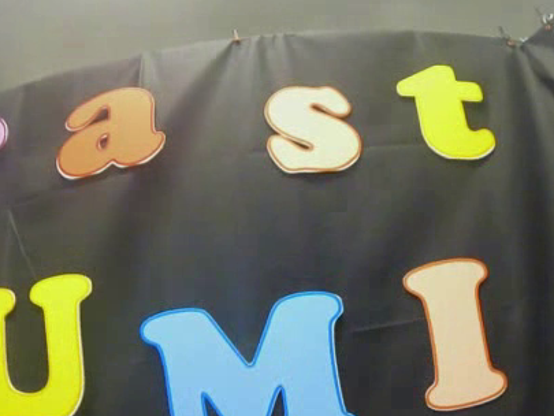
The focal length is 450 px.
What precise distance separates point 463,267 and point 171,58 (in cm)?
80.0

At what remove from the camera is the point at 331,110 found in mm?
877

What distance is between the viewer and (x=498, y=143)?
0.847m

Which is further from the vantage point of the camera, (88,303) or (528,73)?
(528,73)

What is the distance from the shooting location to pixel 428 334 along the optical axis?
664mm

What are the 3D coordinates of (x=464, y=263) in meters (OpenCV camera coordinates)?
(0.328, 0.096, 0.715)

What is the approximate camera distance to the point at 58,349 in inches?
25.66

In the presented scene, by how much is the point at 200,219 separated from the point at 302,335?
285 mm

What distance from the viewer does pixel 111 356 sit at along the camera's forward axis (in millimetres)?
649

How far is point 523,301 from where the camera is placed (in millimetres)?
682

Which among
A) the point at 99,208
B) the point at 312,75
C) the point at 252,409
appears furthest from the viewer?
the point at 312,75

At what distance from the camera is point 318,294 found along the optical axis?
69.4 cm

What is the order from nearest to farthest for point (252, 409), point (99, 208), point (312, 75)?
point (252, 409), point (99, 208), point (312, 75)

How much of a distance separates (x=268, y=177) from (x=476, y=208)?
391 millimetres

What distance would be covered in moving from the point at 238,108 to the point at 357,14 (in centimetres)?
80.1

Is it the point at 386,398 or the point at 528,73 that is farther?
the point at 528,73

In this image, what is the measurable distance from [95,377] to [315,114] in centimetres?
68.7

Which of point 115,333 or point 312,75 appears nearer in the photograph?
point 115,333

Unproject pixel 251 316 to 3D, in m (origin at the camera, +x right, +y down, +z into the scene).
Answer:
(-0.042, 0.196, 0.678)

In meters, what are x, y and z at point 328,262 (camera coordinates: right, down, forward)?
(0.087, 0.101, 0.721)

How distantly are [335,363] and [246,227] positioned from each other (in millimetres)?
295

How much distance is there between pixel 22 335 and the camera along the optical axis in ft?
2.174

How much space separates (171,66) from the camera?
3.081 ft
